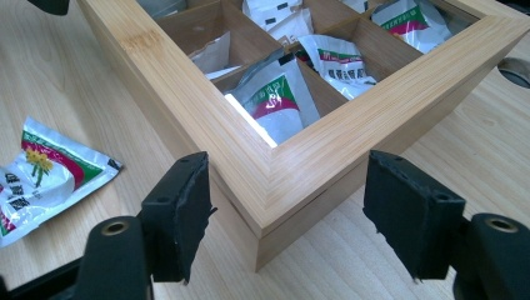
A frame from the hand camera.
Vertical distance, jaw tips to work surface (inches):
3
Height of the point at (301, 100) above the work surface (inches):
2
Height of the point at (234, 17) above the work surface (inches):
3
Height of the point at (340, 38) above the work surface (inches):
3
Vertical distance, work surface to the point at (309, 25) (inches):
2
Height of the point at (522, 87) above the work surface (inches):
0
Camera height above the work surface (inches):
7
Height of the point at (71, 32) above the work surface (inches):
0
